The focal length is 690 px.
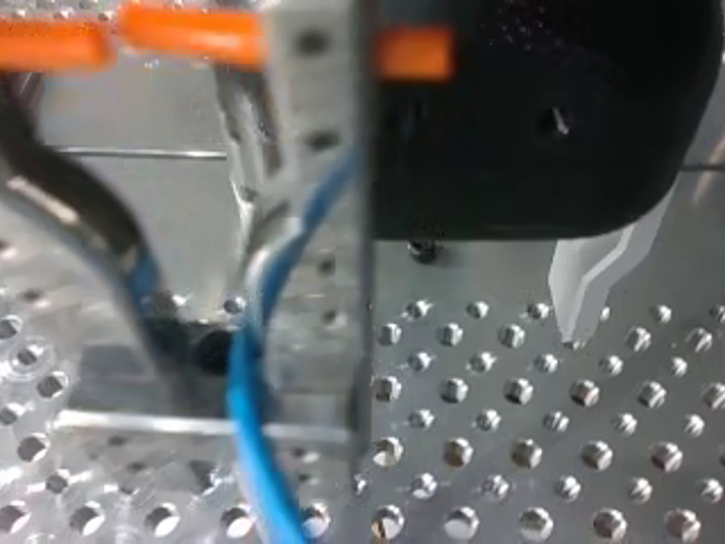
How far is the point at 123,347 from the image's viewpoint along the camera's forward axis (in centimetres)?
6.9

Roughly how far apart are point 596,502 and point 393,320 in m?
0.082

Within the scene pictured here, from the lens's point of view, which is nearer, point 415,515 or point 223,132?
point 415,515

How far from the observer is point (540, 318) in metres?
0.224

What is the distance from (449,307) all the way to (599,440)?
0.205ft

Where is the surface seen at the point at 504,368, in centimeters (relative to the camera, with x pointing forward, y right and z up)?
(21.2, 4.4, -3.0)

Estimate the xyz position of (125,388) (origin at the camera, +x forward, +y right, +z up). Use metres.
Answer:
(0.072, -0.025, -0.012)

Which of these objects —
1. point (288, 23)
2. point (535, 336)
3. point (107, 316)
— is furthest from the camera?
point (535, 336)

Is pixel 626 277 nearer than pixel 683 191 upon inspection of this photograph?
Yes

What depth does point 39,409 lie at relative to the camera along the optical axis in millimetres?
206

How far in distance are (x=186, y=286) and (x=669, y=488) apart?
16.1 cm

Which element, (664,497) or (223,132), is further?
(223,132)

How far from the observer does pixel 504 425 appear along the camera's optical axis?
20.1 cm

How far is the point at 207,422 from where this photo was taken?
0.236 feet

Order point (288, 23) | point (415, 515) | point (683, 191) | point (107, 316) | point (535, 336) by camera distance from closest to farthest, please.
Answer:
point (288, 23) → point (107, 316) → point (415, 515) → point (535, 336) → point (683, 191)

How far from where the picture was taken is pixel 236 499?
0.621 ft

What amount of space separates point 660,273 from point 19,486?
210 mm

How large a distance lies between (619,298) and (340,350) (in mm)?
182

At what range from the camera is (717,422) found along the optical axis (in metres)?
0.200

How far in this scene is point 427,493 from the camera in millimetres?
189

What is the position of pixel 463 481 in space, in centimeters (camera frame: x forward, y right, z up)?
(19.1, 2.8, -5.9)

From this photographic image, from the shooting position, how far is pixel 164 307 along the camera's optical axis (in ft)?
0.745

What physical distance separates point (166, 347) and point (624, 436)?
0.539 feet
